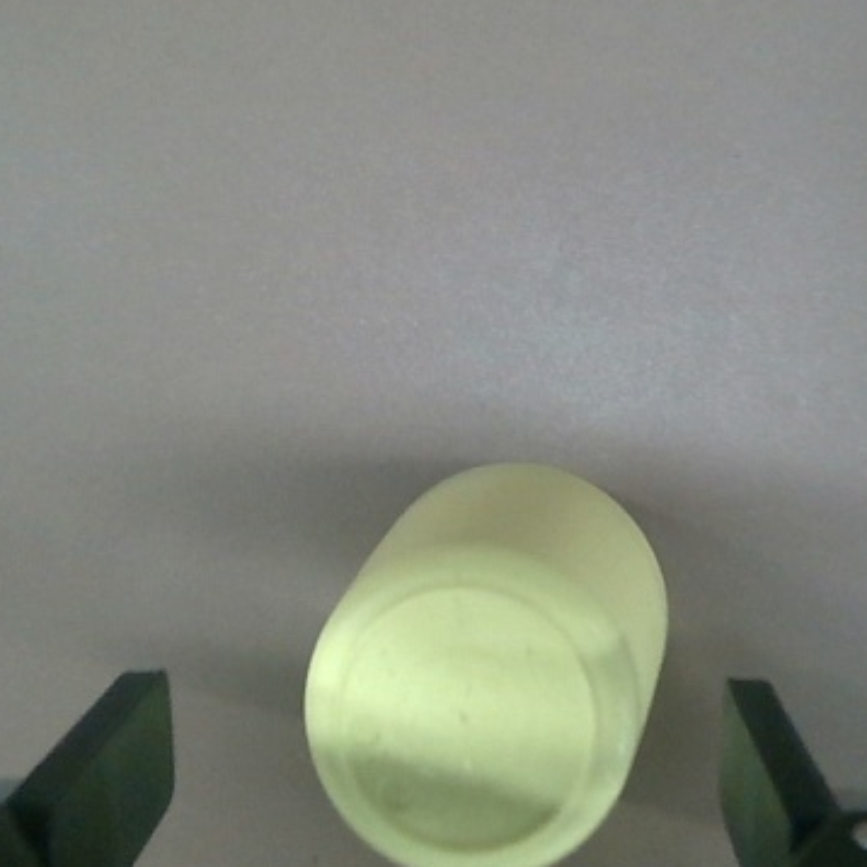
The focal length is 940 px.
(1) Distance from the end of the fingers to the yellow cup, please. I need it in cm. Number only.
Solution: 1.7
